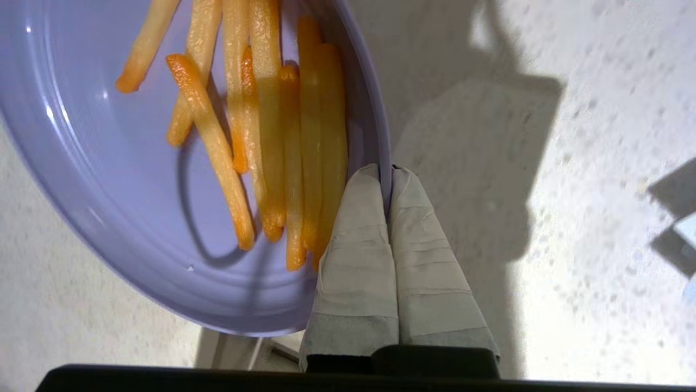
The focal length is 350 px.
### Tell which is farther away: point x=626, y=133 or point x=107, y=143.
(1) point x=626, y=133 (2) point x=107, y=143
(2) point x=107, y=143

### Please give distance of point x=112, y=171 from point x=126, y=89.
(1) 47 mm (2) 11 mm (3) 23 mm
(1) 47 mm

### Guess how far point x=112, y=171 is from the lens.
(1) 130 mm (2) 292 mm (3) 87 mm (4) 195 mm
(4) 195 mm

